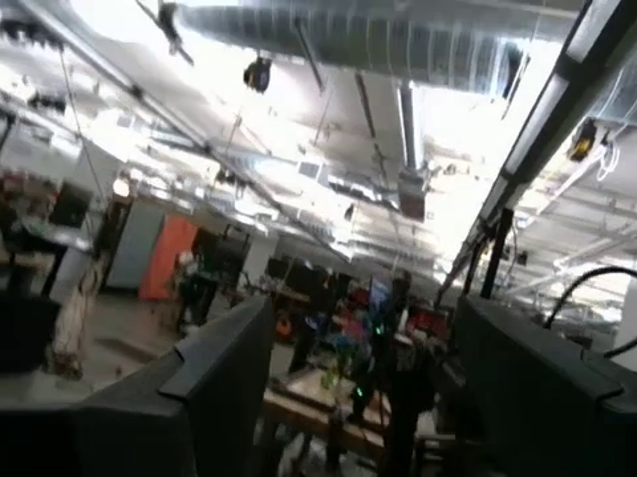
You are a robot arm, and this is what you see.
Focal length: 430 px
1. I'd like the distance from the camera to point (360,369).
6.1 feet.
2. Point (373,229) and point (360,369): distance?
12.7 feet.
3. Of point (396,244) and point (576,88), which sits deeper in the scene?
Point (396,244).
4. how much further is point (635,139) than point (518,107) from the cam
2.3 feet.
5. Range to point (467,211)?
16.0 feet.
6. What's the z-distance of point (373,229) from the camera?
18.5 feet.
